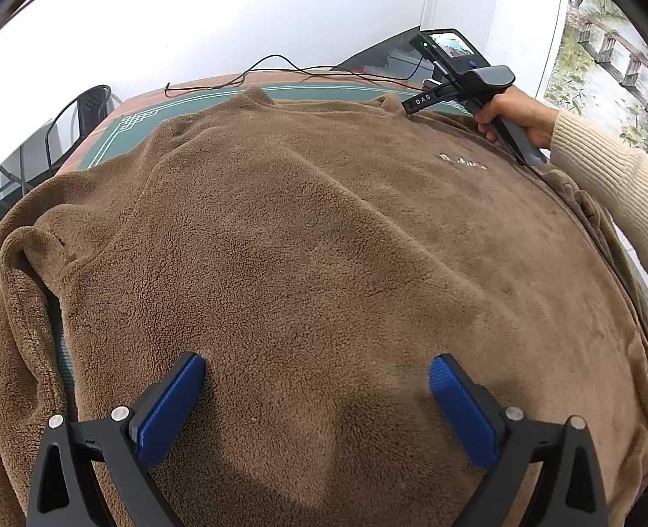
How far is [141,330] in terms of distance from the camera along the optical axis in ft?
0.333

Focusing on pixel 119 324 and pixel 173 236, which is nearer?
pixel 119 324

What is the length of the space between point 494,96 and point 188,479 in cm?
41.2

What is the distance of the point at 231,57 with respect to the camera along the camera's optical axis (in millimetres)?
1339

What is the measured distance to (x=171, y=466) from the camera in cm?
6.9

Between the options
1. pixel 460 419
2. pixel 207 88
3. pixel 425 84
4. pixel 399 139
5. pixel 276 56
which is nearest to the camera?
pixel 460 419

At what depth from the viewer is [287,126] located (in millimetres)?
245

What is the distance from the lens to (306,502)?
0.068m

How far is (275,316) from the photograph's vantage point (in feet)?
0.381

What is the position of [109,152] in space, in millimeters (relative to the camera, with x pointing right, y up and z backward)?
(-273, 148, -242)

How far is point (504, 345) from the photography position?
0.379 ft

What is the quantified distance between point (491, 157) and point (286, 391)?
1.163ft

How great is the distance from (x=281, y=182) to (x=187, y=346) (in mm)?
123

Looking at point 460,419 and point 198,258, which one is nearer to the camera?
point 460,419

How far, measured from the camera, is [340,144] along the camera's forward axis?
0.753 feet

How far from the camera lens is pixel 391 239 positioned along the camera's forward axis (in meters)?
0.149

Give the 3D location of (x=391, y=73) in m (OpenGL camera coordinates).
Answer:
(0.518, 1.444, -1.632)

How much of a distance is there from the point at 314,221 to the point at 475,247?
11.0cm

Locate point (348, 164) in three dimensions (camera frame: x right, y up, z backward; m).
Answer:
(0.019, 0.079, -0.205)

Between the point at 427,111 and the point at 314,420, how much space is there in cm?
42.1

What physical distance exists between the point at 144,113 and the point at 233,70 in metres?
1.542

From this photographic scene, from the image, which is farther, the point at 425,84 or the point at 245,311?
the point at 425,84

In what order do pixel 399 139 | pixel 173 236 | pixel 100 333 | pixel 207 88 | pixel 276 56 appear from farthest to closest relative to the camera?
pixel 276 56 > pixel 207 88 > pixel 399 139 > pixel 173 236 > pixel 100 333
